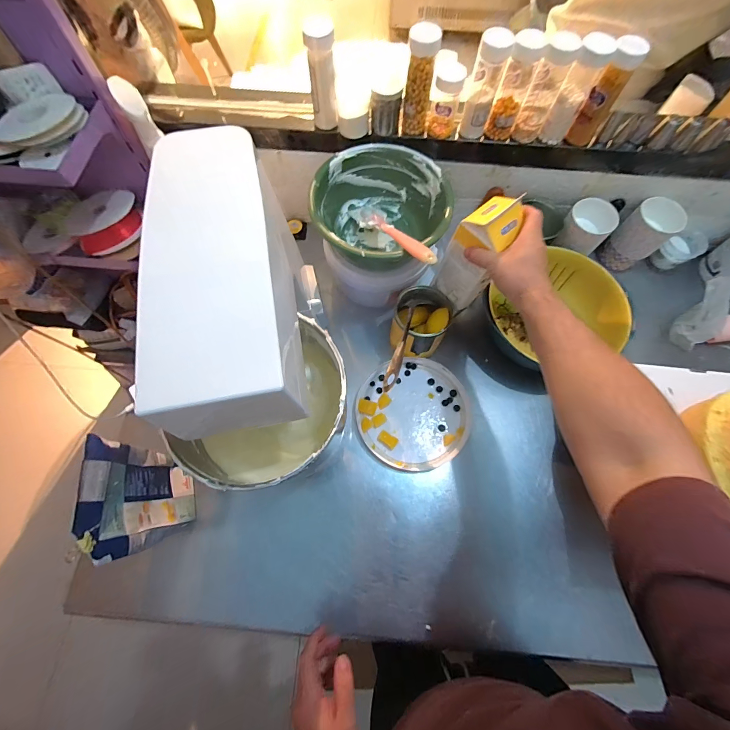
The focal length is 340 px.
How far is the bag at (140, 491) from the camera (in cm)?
47.2
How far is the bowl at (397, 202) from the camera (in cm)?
58.9
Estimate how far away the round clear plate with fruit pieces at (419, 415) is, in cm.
62.7
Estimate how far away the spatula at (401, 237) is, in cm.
54.8
